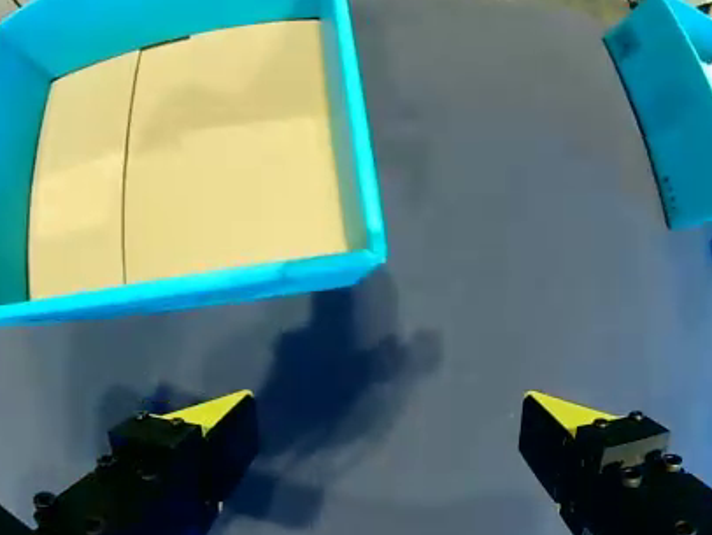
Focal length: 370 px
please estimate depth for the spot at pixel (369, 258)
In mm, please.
179 millimetres

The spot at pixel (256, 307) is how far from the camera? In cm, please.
31.0 centimetres

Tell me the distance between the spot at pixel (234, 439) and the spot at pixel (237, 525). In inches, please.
11.3 inches

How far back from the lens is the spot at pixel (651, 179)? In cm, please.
36.0 centimetres

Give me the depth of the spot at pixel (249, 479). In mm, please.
293 millimetres

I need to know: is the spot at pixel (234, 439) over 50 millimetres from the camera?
Yes

